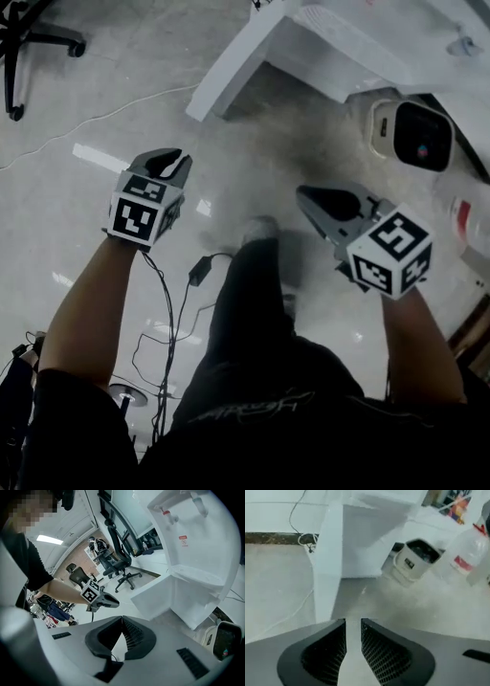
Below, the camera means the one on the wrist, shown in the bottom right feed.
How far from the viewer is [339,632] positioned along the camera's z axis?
104mm

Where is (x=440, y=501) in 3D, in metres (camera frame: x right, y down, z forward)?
(0.946, -1.002, 1.092)

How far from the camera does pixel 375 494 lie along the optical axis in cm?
26.8

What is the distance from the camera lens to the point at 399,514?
0.38m

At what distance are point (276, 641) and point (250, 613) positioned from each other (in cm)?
54.3

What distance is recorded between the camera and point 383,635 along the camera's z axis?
0.278 feet

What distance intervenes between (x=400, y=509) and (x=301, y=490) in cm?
49.5

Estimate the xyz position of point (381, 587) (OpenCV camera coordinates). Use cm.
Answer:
(8.4, -0.3, 69.0)

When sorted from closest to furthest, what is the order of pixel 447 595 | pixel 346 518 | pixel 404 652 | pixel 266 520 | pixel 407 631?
pixel 404 652 → pixel 407 631 → pixel 346 518 → pixel 266 520 → pixel 447 595

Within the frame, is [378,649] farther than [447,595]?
No

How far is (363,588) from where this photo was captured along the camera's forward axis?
647 mm

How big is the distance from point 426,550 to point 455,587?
473mm

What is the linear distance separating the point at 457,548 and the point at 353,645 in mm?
918

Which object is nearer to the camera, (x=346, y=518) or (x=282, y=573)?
(x=346, y=518)

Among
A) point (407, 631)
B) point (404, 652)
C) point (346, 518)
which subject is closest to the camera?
point (404, 652)

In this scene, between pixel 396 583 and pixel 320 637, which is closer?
pixel 320 637

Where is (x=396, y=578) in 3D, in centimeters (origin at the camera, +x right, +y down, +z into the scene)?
(18.3, -6.2, 75.4)

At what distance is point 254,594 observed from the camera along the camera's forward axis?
0.42 meters

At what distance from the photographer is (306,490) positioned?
39.9cm

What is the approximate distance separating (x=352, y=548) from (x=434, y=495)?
2.803 ft

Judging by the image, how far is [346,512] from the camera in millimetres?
309

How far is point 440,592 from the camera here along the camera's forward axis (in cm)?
82.5

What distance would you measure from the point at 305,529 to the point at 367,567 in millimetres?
434
